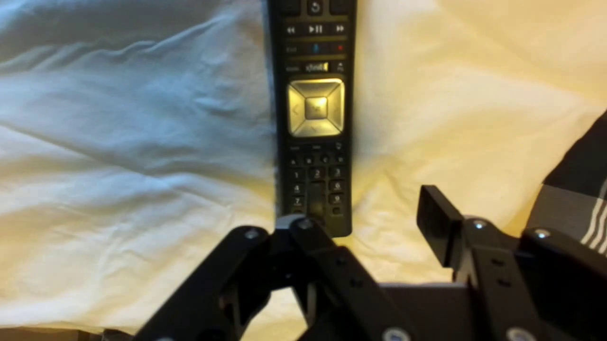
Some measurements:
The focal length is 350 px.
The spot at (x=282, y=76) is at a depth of 19 cm.
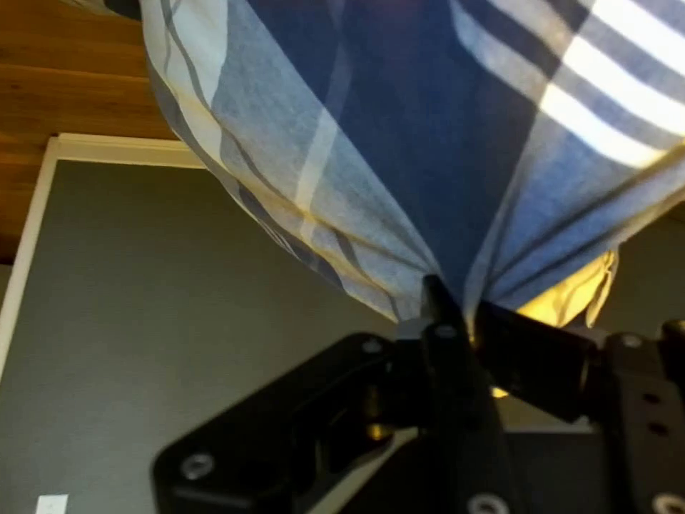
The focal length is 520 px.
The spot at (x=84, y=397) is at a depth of 151 cm.
